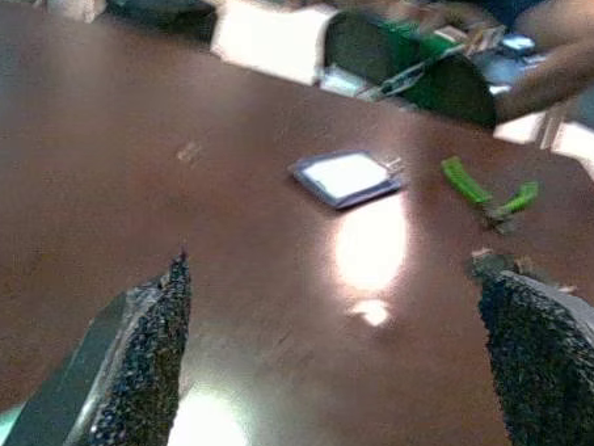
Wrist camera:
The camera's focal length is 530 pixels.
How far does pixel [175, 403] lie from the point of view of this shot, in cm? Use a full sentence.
The camera is separated from pixel [175, 403] by 9.7cm.
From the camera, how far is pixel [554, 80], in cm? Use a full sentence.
The scene depth at pixel [554, 80] is 111.3cm.
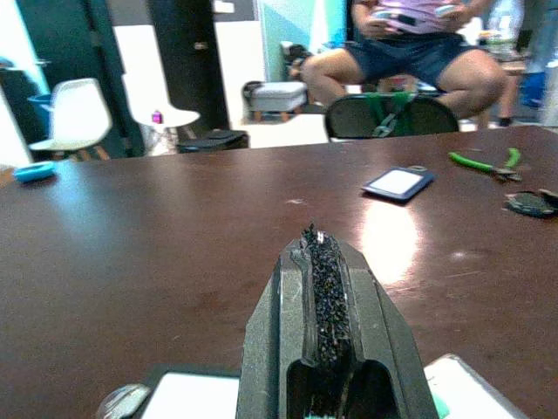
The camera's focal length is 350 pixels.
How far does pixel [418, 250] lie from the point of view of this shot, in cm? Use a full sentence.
The camera is separated from pixel [418, 250] by 35.3cm.
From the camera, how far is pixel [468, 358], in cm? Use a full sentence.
The scene depth at pixel [468, 358] is 22.7cm.
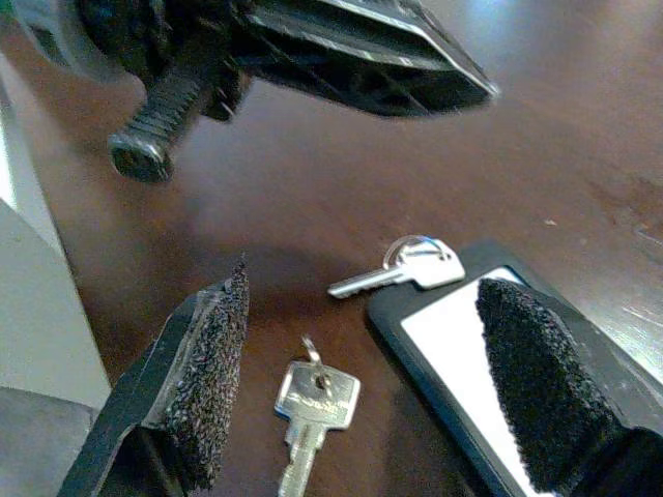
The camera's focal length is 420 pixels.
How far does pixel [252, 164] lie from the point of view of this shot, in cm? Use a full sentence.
The camera is separated from pixel [252, 164] by 23.1cm.
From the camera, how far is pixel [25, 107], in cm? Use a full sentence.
The scene depth at pixel [25, 107] is 29.2cm.
